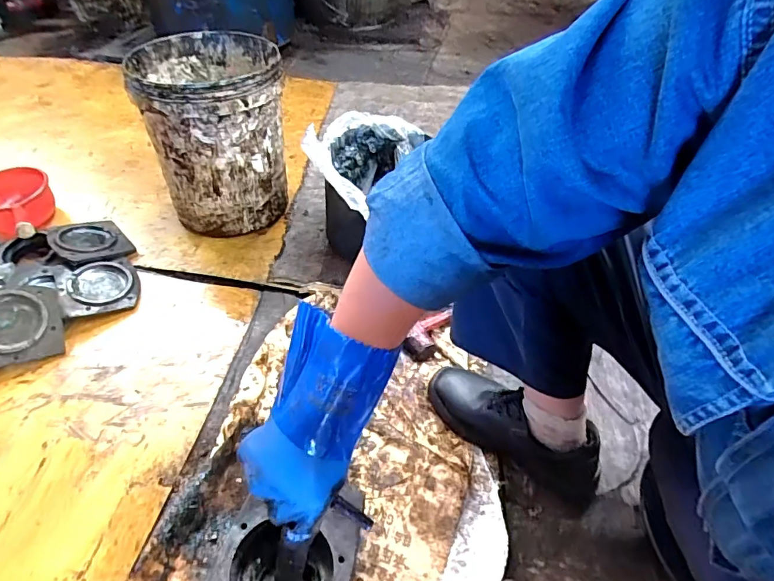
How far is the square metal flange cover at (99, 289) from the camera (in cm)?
94.3
